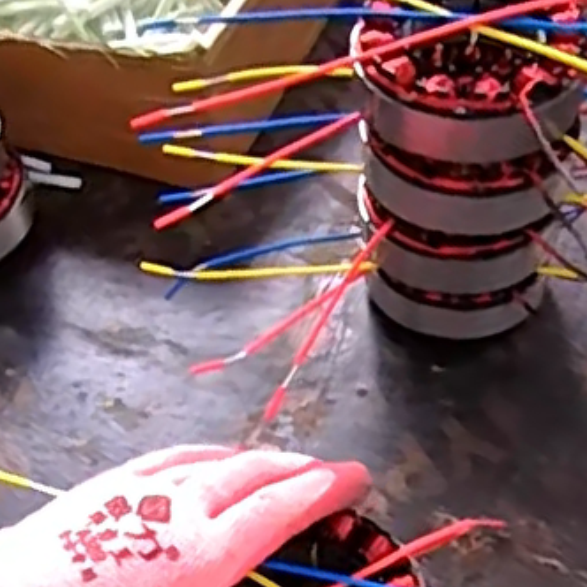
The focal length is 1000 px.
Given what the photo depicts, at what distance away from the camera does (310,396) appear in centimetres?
45.2

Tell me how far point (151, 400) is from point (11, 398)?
0.218 ft

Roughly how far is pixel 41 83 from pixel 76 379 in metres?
0.156

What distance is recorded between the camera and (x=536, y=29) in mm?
368

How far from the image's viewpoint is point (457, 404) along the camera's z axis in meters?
0.448

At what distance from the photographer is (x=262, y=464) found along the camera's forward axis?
0.358 m

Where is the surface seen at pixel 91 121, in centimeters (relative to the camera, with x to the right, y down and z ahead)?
(-10.5, -8.8, 52.2)

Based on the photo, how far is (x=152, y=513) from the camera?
1.073 feet

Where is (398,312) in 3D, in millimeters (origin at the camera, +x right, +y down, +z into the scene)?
(48, 9, 454)

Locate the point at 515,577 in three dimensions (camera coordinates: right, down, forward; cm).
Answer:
(8.8, 11.3, 38.9)

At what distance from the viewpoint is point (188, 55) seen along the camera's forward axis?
0.476 meters

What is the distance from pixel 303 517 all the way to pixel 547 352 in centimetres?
17.0

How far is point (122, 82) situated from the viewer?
0.487m

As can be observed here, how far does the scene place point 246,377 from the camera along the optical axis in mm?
457

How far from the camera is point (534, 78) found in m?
0.353
